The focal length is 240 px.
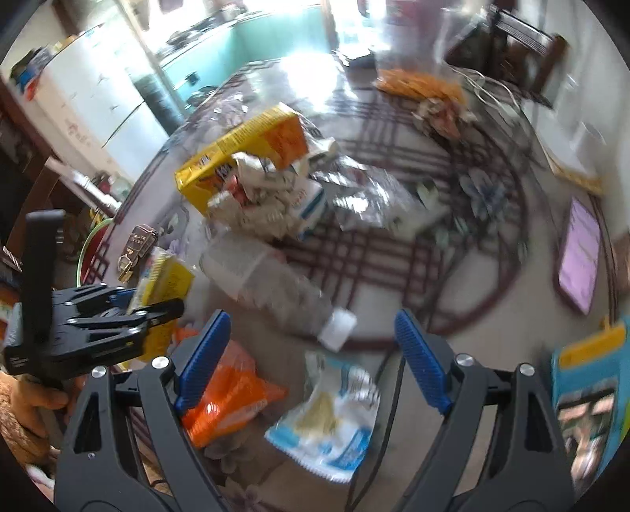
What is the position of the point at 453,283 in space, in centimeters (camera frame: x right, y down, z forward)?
(13.2, 3.5, 20.0)

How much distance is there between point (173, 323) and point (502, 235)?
0.353 m

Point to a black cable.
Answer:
(394, 399)

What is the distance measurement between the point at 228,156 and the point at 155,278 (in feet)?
0.403

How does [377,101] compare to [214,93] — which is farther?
[214,93]

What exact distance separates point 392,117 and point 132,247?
429mm

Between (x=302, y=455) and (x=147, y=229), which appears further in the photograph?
(x=147, y=229)

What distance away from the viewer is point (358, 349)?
0.193 meters

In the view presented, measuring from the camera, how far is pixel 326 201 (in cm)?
26.7

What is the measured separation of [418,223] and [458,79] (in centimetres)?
27.8

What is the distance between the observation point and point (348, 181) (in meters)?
0.246

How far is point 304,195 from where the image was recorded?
0.229 meters

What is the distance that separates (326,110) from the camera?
35.7 centimetres

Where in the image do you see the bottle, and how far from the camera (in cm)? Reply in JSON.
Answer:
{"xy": [272, 284], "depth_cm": 18.9}

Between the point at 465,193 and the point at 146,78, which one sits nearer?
the point at 465,193

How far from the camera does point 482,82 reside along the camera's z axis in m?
0.344

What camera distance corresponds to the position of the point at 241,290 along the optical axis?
0.597 ft

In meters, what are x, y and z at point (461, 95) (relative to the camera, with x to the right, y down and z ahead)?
(0.244, -0.249, 0.286)

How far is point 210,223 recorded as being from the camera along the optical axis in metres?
0.289
